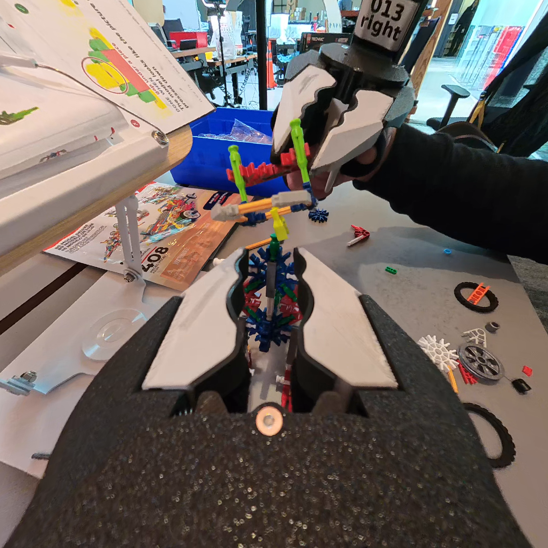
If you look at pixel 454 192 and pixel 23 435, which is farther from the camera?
pixel 454 192

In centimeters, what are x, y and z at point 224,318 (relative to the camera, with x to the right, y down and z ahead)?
(-1.8, 1.6, 8.3)

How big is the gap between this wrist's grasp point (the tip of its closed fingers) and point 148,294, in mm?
216

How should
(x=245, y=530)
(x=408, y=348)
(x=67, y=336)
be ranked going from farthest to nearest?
(x=67, y=336) → (x=408, y=348) → (x=245, y=530)

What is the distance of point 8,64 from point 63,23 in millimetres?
74

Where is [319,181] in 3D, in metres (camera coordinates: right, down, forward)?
(0.046, -0.093, 0.232)

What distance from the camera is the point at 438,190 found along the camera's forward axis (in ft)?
0.858

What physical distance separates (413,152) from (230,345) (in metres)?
0.282

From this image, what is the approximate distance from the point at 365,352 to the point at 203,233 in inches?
12.85

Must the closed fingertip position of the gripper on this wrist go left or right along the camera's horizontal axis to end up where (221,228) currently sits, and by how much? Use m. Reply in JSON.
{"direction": "left", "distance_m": 0.083}

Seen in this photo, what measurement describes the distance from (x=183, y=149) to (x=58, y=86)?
0.088 meters

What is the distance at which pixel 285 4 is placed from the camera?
182.69 inches

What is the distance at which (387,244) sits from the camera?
0.366 metres

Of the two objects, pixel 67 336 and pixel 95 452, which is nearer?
pixel 95 452

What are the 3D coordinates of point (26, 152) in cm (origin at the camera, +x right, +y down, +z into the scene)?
(-13.0, -6.4, 12.1)

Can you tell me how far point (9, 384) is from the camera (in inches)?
7.45

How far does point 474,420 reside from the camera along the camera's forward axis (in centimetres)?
20.1

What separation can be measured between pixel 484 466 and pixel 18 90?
0.830ft

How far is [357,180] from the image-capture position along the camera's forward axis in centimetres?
27.5

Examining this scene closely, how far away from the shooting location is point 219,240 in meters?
0.353

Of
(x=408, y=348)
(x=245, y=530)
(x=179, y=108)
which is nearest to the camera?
(x=245, y=530)

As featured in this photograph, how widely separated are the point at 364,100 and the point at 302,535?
20.5cm

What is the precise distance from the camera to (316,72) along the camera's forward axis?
165 mm

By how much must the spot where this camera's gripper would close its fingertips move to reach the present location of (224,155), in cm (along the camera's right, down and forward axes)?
(-8.9, -20.0, 26.5)

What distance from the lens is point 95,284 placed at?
0.990 feet

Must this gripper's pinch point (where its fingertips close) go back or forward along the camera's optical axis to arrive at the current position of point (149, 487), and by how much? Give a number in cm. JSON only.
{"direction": "back", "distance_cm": 11.0}

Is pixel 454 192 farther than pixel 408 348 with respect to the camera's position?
Yes
